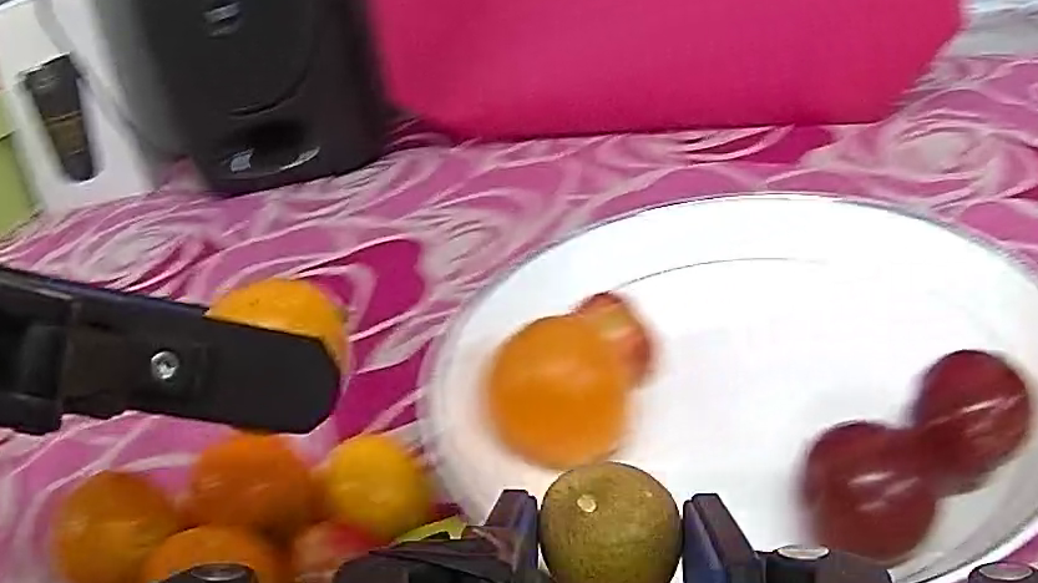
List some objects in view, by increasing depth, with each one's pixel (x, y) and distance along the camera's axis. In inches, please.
red apple: [867, 490], 8.3 in
red apple: [972, 411], 9.1 in
orange fruit: [259, 482], 9.6 in
orange fruit: [373, 486], 9.8 in
orange fruit: [557, 394], 10.1 in

